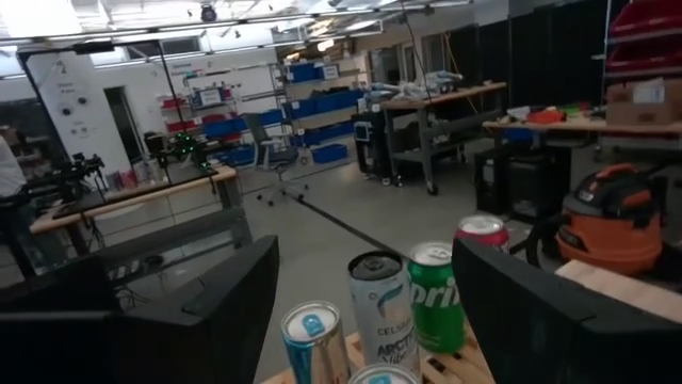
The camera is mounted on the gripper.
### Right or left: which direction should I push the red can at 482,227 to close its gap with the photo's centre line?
left

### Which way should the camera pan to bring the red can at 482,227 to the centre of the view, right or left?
right

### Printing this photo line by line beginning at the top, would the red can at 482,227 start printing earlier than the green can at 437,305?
yes

